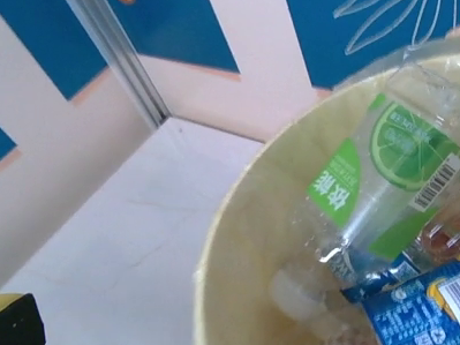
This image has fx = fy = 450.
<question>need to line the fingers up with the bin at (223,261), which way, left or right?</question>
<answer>Looks like left.</answer>
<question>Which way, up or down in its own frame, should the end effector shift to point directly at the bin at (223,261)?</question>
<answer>The gripper should go down.</answer>
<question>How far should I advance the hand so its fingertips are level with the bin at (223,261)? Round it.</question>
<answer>Around 0.12 m to go.</answer>
